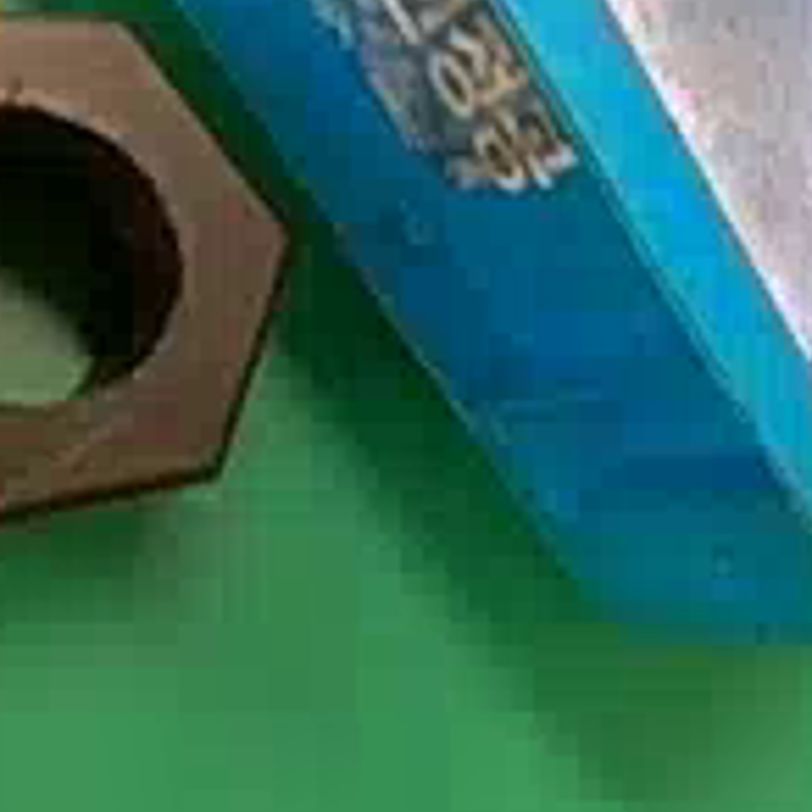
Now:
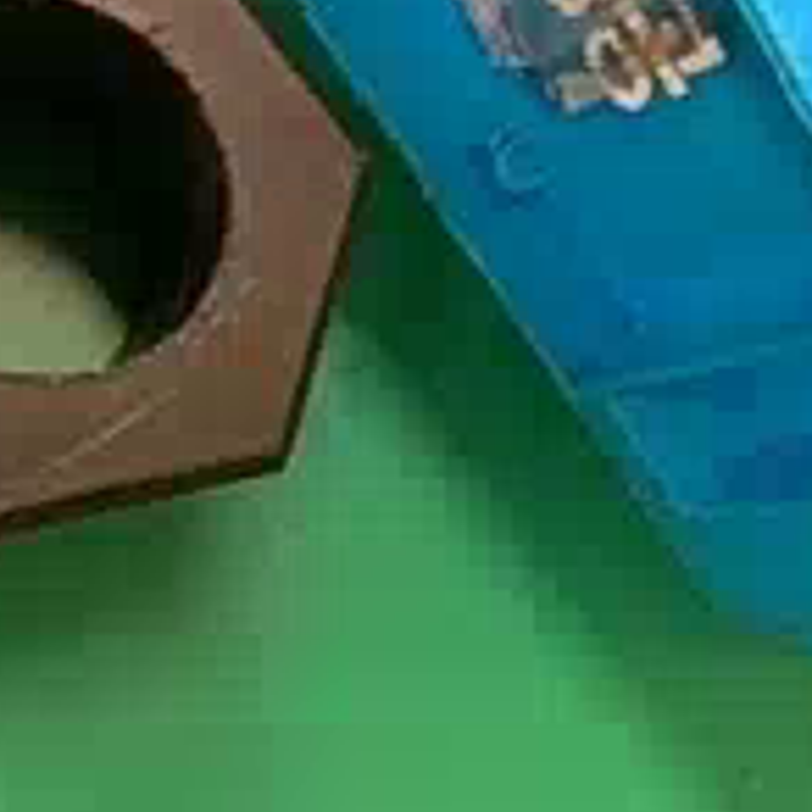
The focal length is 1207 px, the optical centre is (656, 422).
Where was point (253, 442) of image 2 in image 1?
[193, 457]
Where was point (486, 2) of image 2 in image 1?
[398, 101]
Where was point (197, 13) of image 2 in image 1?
[160, 130]
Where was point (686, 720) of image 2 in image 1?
[561, 693]
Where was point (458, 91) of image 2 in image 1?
[374, 168]
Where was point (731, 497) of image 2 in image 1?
[592, 507]
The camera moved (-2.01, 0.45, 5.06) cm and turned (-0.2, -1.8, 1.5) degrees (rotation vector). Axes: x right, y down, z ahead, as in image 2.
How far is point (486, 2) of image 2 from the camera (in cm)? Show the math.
Same point in image 1: (398, 101)
Lens distortion: small
With the camera's turn undone = (398, 101) rotated by (0.2, 1.8, -1.5) degrees = (429, 105)
Disparity in y = 105 - 2 = 103 px
Pixels from centre = 105 - 422 = -317 px
Depth = (focal length · move down - pixels from centre · move ahead) / disparity = (1207 · 0.45 - (-317) · 5.06) / 103 = (543.15 - (-1604.02)) / 103 = 2147.17 / 103 = 20.8 cm
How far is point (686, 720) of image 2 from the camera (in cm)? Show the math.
Same point in image 1: (561, 693)
Lens distortion: small
With the camera's turn undone = (561, 693) rotated by (0.2, 1.8, -1.5) degrees = (606, 690)
Disparity in x = 606 - 686 = -80 px
Pixels from centre = 606 - 656 = -50 px
Depth = (focal length · move right - pixels from centre · move ahead) / disparity = (1207 · (-2.01) - (-50) · 5.06) / (-80) = (-2426.07 - (-253)) / (-80) = -2173.07 / (-80) = 27.2 cm
